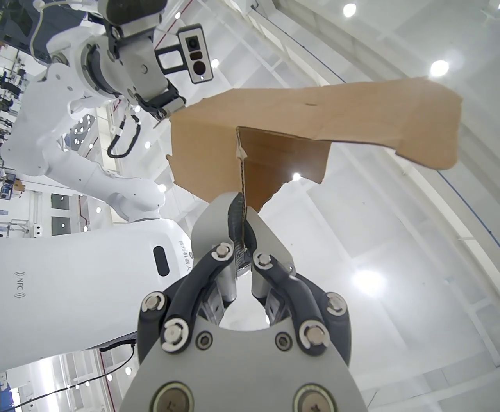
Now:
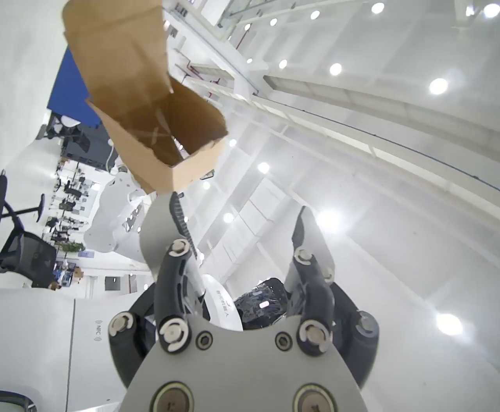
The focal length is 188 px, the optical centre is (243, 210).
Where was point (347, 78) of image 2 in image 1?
[358, 24]
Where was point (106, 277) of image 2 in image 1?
[52, 195]
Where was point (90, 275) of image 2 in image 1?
[33, 189]
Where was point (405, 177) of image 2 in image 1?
[375, 151]
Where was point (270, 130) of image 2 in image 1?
[260, 60]
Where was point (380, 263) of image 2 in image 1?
[328, 223]
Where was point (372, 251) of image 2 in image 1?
[324, 211]
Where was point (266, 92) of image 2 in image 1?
[267, 10]
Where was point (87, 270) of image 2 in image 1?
[30, 184]
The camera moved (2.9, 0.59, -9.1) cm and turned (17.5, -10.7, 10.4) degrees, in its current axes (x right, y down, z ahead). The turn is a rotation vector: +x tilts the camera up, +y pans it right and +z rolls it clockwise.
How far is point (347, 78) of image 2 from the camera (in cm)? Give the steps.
Same point in image 1: (358, 24)
Lens distortion: too large to triangulate
Estimated depth ~ 424.6 cm
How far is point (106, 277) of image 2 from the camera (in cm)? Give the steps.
Same point in image 1: (52, 195)
Lens distortion: too large to triangulate
Estimated depth ~ 753.0 cm
